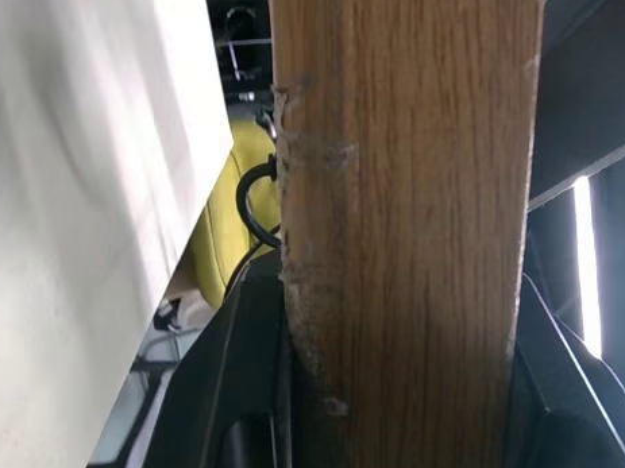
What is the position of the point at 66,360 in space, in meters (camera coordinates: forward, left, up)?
(0.225, 0.103, -0.053)

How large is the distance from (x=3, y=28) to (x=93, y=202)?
0.088 m

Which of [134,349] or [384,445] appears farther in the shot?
[134,349]

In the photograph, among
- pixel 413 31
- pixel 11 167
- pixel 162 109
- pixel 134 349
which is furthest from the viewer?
pixel 162 109

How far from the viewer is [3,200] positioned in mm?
194

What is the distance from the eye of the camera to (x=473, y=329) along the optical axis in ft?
0.203

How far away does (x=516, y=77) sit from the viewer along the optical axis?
5.8 centimetres

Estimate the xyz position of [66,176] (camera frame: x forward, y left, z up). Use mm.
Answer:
(241, 110, 26)

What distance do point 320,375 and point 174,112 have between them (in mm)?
392

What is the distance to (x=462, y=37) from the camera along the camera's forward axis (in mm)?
57

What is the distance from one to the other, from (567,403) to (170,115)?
39.8 centimetres

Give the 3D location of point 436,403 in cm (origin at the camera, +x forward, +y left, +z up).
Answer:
(6.4, -1.5, -2.1)

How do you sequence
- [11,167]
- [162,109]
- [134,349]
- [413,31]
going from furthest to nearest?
[162,109] → [134,349] → [11,167] → [413,31]

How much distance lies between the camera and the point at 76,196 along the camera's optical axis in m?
0.249

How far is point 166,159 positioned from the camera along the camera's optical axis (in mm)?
389

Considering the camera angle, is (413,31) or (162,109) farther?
(162,109)

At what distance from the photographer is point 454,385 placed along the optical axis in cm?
6.4

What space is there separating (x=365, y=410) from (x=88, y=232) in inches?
8.82

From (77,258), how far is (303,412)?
0.207 m

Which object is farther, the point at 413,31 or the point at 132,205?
the point at 132,205

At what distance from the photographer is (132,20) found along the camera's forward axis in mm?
347

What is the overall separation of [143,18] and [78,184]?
173mm

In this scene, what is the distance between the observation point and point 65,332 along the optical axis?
0.742ft
